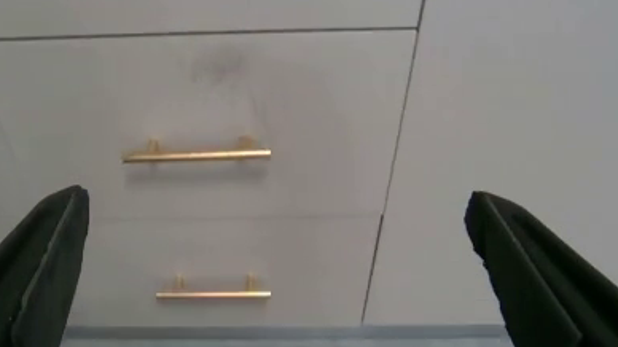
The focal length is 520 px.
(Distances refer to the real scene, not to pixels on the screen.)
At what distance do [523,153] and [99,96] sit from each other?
1.565 ft

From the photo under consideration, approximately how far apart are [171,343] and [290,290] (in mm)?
231

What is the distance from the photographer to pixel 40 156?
0.56 m

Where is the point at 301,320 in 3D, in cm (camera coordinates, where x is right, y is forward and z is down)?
(-1.4, 81.8, 23.6)

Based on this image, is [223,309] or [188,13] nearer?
[188,13]

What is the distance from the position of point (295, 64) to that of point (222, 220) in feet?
0.76

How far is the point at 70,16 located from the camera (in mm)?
461

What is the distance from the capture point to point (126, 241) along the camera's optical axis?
66.1 cm

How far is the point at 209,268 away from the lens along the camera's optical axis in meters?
0.71

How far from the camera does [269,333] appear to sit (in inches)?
32.51

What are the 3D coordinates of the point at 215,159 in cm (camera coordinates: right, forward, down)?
(-10.4, 56.3, -1.5)

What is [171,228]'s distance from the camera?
0.65m

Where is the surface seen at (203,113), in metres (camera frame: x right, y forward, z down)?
(-0.114, 0.544, -0.063)

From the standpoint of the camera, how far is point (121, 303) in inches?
29.71

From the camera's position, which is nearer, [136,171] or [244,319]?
[136,171]

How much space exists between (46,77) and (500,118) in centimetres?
47.9

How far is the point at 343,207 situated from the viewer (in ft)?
2.17

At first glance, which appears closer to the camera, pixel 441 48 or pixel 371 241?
pixel 441 48

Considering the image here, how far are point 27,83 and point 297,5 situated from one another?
27.7cm

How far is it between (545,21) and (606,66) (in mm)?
92

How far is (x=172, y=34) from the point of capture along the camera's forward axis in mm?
488
